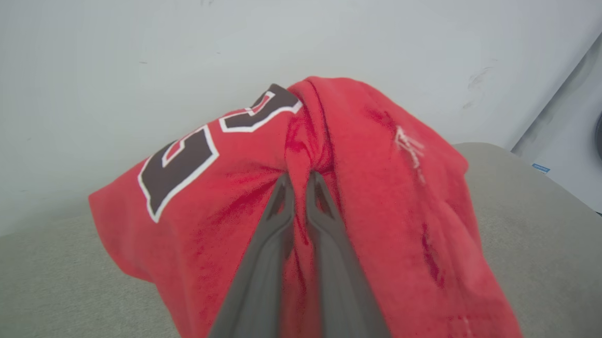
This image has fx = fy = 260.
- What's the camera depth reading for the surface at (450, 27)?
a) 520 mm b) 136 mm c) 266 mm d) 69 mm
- a
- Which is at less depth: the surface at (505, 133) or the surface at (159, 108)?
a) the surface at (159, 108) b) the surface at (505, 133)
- a
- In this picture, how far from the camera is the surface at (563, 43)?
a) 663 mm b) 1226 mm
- a
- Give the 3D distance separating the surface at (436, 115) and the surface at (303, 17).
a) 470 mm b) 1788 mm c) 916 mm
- a
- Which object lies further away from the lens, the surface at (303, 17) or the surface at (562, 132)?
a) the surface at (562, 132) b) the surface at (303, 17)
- a
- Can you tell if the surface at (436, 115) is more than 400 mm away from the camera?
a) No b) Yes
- b
